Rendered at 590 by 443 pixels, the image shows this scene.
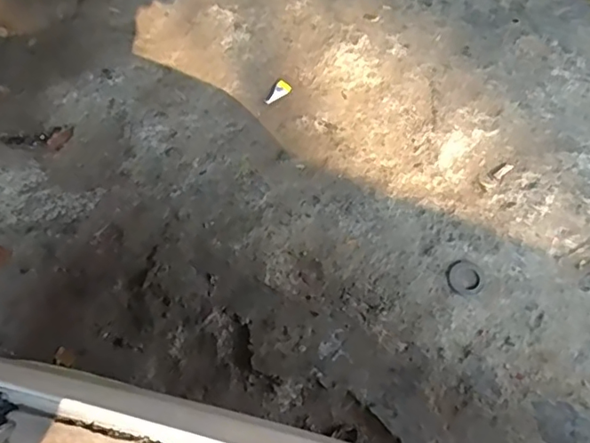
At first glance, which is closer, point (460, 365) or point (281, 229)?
point (460, 365)

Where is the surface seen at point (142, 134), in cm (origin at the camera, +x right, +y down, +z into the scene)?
(-23.6, -13.4, 85.8)

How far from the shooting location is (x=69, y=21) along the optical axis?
3.440 feet

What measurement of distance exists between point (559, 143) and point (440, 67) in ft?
0.73

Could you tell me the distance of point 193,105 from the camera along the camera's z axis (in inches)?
35.50

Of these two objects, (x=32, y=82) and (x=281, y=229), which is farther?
(x=32, y=82)

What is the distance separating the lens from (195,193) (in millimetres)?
783

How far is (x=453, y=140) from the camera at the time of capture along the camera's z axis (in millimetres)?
804

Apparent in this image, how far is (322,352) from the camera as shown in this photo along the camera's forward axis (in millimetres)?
625

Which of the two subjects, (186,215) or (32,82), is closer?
(186,215)

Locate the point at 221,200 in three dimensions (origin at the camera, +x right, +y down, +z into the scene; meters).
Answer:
(-0.102, -0.029, 0.772)

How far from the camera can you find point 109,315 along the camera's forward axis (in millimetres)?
701

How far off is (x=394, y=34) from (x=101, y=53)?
516 mm

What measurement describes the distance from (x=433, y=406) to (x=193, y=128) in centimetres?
53.8

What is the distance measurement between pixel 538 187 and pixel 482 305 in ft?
0.65

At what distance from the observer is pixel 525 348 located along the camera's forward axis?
626mm

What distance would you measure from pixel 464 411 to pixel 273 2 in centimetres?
78.5

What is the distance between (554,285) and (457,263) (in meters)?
0.12

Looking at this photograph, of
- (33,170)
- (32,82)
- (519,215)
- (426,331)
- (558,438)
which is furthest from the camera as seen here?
(32,82)

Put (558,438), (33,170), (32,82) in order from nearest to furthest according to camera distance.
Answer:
(558,438)
(33,170)
(32,82)

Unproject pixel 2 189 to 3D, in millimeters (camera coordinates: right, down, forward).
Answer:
(-432, -47, 816)

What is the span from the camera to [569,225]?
0.71 metres

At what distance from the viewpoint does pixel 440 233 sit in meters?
0.71
